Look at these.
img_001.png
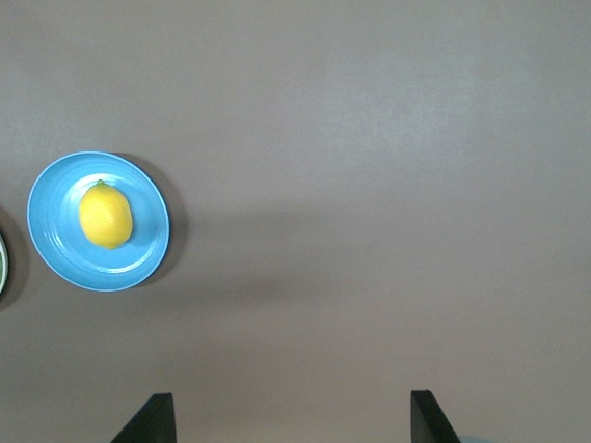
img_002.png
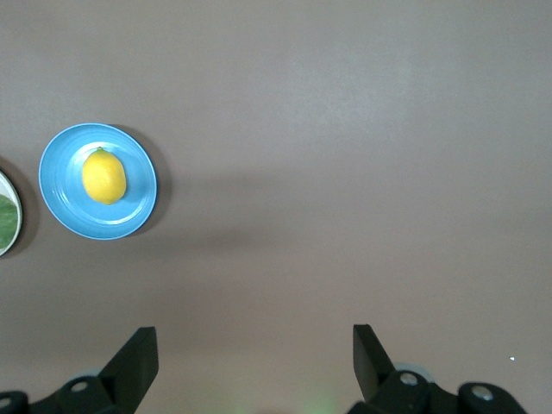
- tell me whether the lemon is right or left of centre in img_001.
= left
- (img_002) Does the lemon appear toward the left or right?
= left
